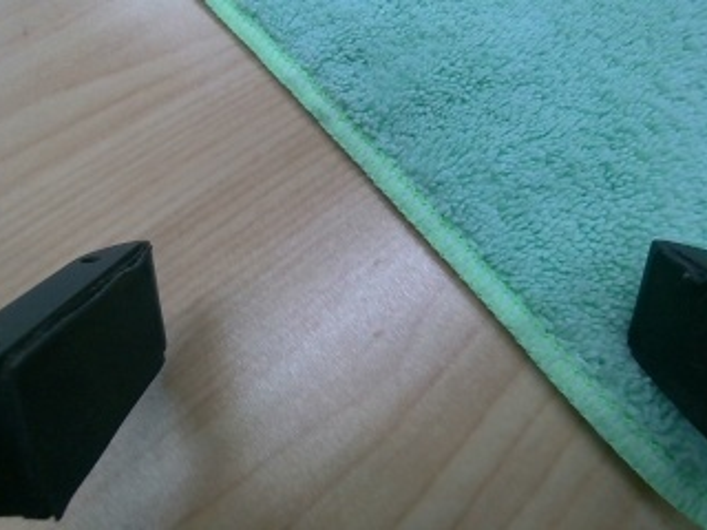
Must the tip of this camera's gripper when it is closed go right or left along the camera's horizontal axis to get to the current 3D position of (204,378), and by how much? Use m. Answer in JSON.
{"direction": "left", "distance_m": 0.044}

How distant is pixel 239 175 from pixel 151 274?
4.2 cm

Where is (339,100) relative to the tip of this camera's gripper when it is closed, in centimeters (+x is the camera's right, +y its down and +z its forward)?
(-1.7, -4.9, 1.0)

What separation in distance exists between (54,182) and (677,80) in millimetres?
158

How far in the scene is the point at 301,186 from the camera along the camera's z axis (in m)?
0.114

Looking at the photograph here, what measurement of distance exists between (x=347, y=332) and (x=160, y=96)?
0.267ft

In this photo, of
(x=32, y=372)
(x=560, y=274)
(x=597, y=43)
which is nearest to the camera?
(x=32, y=372)

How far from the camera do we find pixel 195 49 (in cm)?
13.2

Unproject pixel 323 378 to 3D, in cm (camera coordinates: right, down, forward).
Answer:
(-0.6, 2.3, 9.7)

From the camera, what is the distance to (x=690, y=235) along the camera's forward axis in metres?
0.093

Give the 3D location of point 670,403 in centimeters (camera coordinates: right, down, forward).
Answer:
(6.0, 2.6, 8.9)

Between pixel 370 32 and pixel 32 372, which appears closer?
pixel 32 372

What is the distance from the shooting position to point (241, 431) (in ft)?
0.310

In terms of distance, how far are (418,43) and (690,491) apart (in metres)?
0.118

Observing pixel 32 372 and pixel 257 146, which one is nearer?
pixel 32 372

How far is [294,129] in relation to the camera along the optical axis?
0.120m

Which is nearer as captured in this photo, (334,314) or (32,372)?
(32,372)

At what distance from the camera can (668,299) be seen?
0.249 ft

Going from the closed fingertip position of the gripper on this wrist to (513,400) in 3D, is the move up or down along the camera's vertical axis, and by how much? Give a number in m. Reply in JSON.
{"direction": "down", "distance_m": 0.020}

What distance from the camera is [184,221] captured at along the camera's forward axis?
112 millimetres

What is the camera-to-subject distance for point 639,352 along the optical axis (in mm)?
87

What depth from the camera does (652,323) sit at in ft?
0.262

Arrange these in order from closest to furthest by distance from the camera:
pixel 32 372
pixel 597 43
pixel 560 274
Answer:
pixel 32 372, pixel 560 274, pixel 597 43

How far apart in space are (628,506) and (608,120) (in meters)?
0.086

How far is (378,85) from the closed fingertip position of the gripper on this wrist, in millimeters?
55

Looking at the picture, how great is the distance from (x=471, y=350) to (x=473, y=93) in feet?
0.216

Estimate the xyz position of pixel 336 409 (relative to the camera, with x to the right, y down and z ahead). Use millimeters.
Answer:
(-3, 29, 95)
